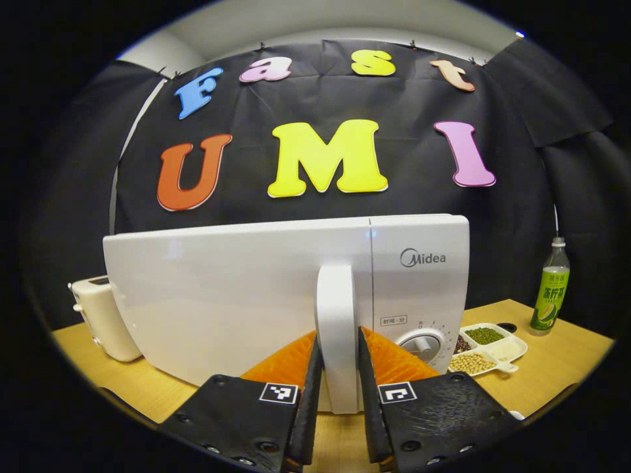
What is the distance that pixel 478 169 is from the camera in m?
0.47

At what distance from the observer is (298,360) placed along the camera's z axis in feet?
0.31

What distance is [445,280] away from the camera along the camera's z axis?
118 mm

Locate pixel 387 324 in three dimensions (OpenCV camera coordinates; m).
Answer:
(0.047, 0.069, 0.125)

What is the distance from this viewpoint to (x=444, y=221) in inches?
4.63

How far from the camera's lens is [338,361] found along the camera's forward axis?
0.346ft

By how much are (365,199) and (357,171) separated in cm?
9.3

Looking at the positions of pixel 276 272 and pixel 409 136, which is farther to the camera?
pixel 409 136

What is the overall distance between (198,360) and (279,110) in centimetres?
73.7

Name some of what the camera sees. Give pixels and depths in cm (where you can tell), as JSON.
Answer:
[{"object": "cream toaster", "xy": [100, 316]}, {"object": "white microwave", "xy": [240, 295], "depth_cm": 14.0}, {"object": "green-labelled bottle", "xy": [549, 289]}]

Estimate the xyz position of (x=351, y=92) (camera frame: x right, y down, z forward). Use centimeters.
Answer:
(10.1, -54.7, 54.0)

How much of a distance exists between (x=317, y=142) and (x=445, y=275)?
0.56 meters

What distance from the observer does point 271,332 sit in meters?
0.14

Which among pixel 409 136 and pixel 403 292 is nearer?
pixel 403 292

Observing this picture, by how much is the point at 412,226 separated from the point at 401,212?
0.42 metres

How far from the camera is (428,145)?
503mm

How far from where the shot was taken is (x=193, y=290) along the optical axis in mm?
147

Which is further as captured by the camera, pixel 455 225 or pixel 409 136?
pixel 409 136
